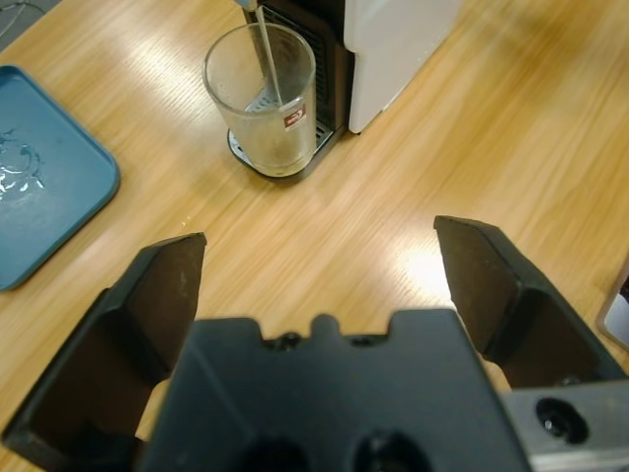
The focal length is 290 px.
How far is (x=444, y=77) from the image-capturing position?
32.2cm

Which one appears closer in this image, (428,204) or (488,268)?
(488,268)

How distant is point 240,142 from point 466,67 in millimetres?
264

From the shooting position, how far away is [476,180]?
11.25 inches

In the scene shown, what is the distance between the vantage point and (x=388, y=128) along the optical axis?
30.6 cm

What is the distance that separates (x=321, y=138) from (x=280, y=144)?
64mm

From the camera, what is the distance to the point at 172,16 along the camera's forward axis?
1.181 feet

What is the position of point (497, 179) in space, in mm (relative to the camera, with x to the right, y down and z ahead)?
(178, -55, 285)

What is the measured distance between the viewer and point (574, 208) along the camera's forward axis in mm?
273

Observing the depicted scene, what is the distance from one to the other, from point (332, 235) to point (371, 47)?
0.480 ft

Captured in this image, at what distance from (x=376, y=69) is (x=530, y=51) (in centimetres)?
22.7

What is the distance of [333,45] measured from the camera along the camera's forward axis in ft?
0.64

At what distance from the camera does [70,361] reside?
2.38 inches

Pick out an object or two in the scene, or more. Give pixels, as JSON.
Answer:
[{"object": "glass", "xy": [263, 98]}]

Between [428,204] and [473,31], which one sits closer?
[428,204]

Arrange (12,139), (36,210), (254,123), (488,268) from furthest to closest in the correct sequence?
(12,139) → (36,210) → (254,123) → (488,268)

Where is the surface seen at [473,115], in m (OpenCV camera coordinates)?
(0.164, -0.125, 0.307)

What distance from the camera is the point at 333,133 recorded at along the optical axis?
0.917ft
